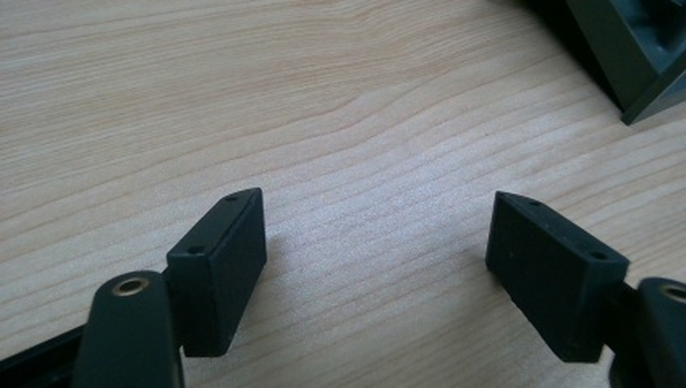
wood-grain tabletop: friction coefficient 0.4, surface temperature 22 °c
farther from camera: the surface at <439, 86> or the surface at <544, 354>?
Answer:
My answer is the surface at <439, 86>.
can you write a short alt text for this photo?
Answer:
a wrist camera view of an open black gripper over a pale wood-grain surface, with part of a dark container in the corner.
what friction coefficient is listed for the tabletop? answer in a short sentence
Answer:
the tabletop's friction coefficient is listed as 0.4.
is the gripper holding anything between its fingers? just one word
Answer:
no
Need depth of the surface at <601, 337> from the camera. Measure in millimetres.
Answer:
Roughly 65 millimetres.
Camera distance of the point seen at <635, 55>, in millimetres?
Answer:
About 125 millimetres from the camera.
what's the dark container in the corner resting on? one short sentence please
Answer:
it's resting on the light wood-grain surface.
